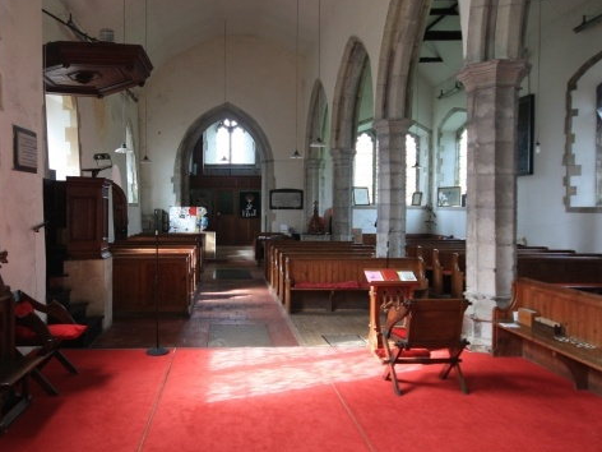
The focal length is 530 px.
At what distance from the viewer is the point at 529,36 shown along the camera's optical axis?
1141 centimetres

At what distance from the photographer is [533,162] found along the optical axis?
1134cm

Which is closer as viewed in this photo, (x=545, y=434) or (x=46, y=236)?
(x=545, y=434)

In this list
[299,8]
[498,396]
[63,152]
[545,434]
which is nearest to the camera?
[545,434]

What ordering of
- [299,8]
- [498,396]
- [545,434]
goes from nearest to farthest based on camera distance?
[545,434] < [498,396] < [299,8]

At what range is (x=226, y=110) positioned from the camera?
16055mm

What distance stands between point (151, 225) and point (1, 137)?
11973 millimetres

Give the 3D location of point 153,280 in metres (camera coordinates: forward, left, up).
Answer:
(6.50, 1.87, -0.68)

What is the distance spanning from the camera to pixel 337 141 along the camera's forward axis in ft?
39.6

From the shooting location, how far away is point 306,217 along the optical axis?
16.0m

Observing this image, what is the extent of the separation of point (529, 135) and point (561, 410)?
869 cm

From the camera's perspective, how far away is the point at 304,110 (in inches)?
623

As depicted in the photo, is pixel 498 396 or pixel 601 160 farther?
pixel 601 160

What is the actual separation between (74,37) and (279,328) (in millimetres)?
6089

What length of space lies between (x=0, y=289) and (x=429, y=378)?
10.5 ft

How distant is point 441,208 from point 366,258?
382 inches

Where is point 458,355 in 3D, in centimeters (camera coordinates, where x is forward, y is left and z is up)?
(411, -114, -95)

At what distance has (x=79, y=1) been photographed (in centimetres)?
827

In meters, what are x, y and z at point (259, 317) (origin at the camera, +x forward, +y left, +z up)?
(6.75, 0.55, -1.16)

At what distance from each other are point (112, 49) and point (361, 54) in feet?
22.2

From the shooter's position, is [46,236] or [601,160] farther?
[601,160]

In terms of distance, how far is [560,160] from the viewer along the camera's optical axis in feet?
35.3

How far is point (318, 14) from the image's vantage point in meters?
12.6
